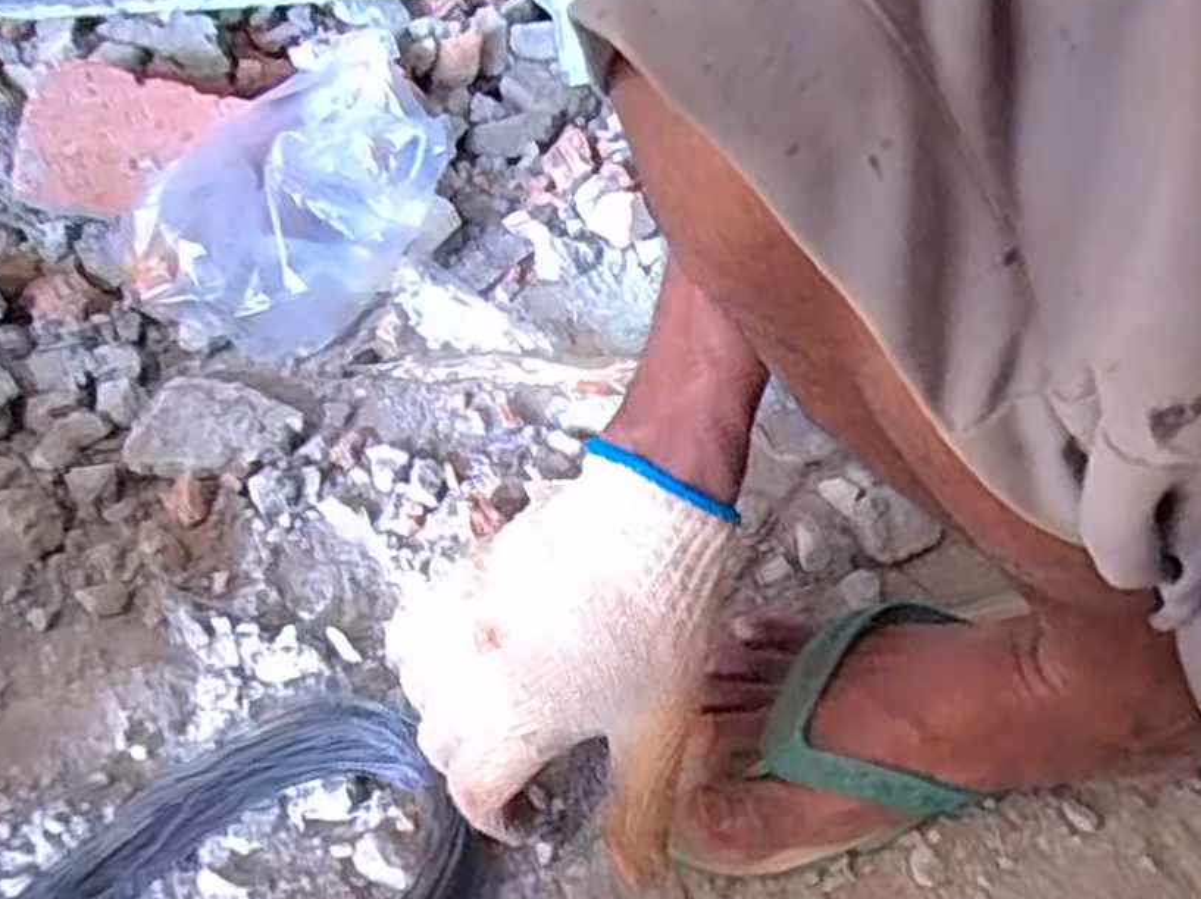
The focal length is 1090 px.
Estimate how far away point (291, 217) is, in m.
0.69
